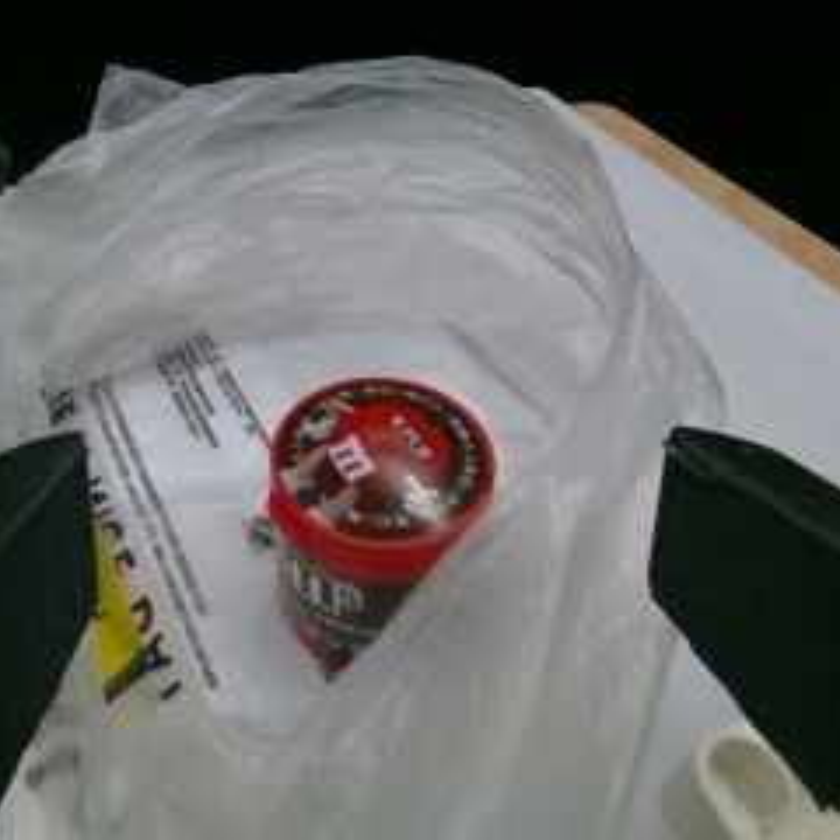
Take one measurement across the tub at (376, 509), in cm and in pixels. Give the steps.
Actual size ≈ 7.6 cm
Edges: (281, 584), (443, 395)
Size in the image = √((443 − 281)² + (584 − 395)²) = 249 px
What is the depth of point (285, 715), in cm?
23.6
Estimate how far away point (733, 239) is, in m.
0.424
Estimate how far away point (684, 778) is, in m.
0.158
